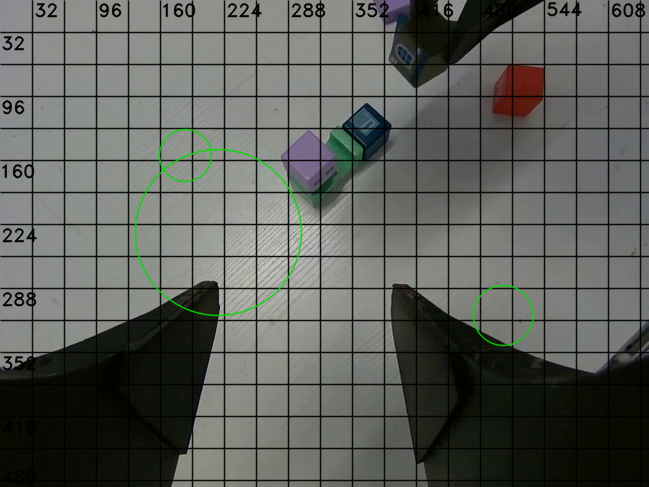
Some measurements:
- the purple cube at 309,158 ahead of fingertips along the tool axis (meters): 0.149
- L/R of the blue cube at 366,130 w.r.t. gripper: right
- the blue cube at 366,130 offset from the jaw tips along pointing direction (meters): 0.194
